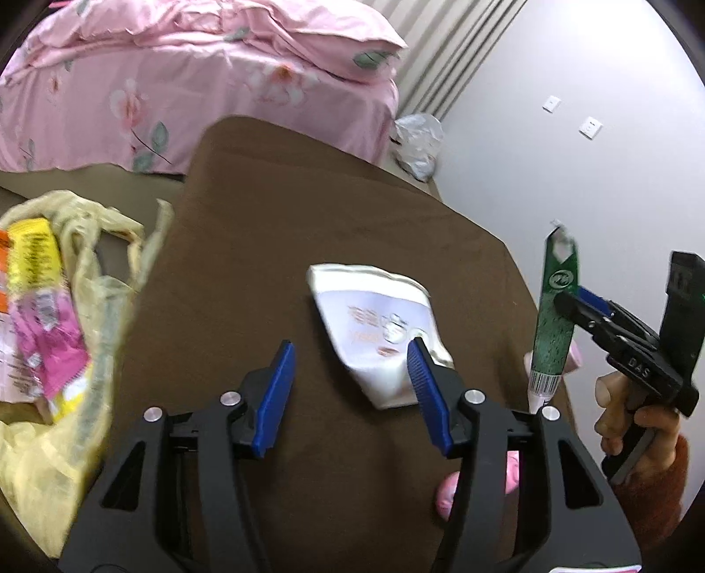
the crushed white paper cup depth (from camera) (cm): 15.6
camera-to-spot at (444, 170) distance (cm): 159.2
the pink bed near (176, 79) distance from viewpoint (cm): 27.5
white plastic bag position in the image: (417, 146)
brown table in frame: 1
